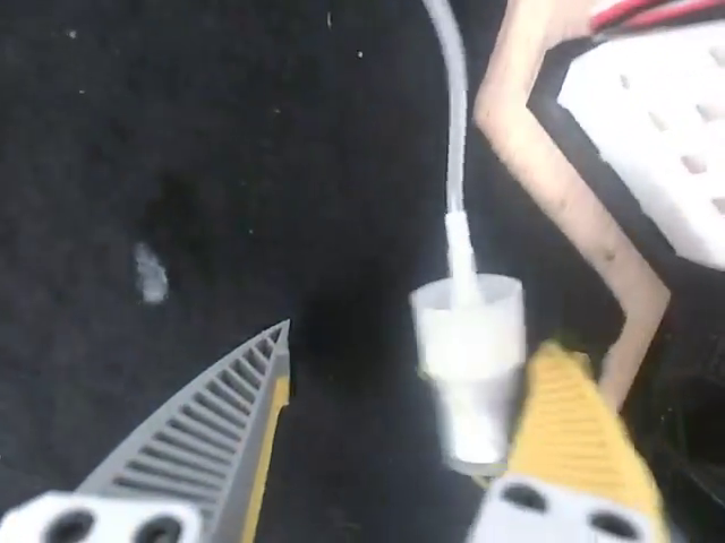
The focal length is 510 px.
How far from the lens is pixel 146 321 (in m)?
0.14

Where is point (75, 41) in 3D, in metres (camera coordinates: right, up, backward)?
(-0.070, 0.057, -0.132)

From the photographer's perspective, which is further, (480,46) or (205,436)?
(480,46)

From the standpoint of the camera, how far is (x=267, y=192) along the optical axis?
0.444 feet

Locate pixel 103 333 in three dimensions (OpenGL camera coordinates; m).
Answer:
(-0.067, -0.019, -0.141)

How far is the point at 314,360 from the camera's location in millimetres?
141

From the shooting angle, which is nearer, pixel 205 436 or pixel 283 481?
pixel 205 436

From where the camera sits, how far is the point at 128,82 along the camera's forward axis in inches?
5.23

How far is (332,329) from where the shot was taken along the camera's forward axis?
0.14 m

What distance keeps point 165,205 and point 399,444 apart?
91mm

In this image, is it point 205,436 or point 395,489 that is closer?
point 205,436

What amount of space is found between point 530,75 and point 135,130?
0.10 m

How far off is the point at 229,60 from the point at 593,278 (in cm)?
11.2

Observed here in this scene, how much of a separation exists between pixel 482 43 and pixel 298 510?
13.5 centimetres

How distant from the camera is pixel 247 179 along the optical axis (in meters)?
0.14

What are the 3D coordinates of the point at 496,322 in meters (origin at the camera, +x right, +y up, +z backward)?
(0.034, -0.013, -0.119)

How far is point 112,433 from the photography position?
0.14 metres

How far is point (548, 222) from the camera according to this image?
138 millimetres

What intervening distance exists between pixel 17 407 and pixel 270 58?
0.389 feet

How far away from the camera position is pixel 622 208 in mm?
138

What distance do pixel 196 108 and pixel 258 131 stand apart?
0.056ft
